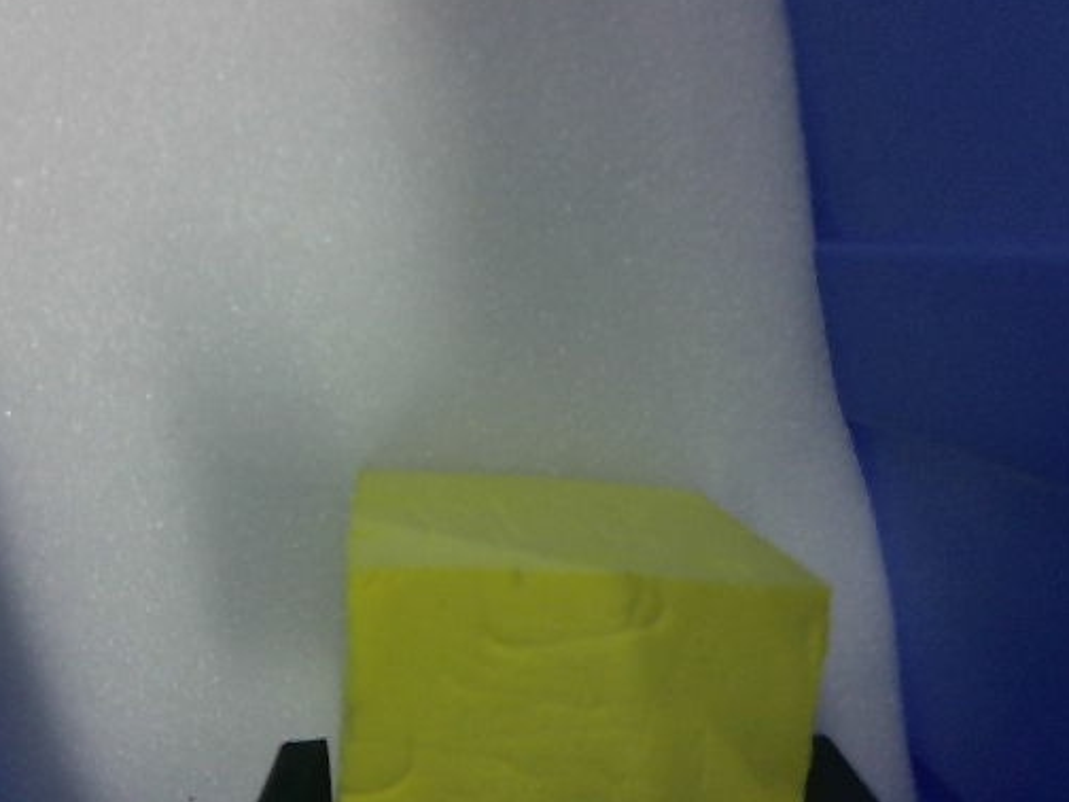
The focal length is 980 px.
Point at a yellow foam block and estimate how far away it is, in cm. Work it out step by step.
Pixel: (584, 671)
Edge pixels: (349, 703), (810, 725)
Size in pixels = √((810 - 349)² + (725 - 703)²) = 462 px
Real size ≈ 5.7 cm
Depth = focal length · real size / size in pixels = 980 · 5.7 / 462 = 12.1 cm
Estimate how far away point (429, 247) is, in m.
0.17
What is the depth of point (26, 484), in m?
0.17
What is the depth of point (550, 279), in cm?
17.3
